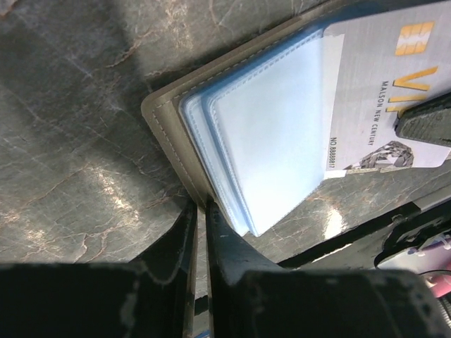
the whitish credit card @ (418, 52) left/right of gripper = right
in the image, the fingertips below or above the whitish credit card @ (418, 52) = below
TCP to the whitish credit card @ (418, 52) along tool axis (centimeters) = 1.3
